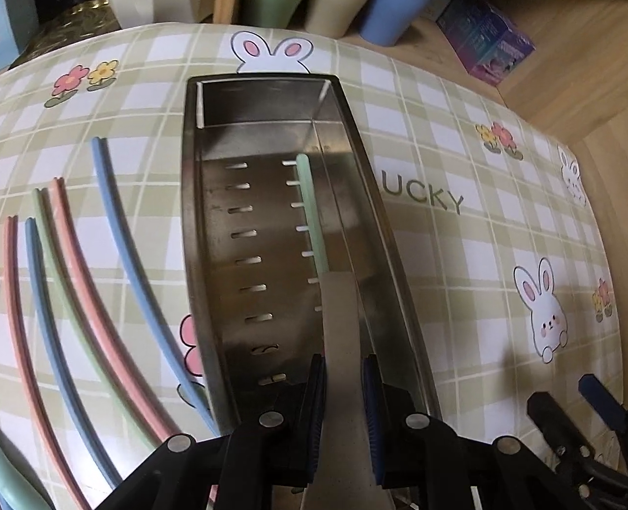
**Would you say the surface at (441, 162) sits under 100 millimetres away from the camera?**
No

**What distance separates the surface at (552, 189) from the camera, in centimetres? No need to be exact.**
Approximately 29 centimetres

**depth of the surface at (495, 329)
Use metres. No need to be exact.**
Approximately 0.19 metres

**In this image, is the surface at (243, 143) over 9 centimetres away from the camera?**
Yes

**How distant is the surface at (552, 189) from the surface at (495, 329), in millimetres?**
Approximately 238 millimetres

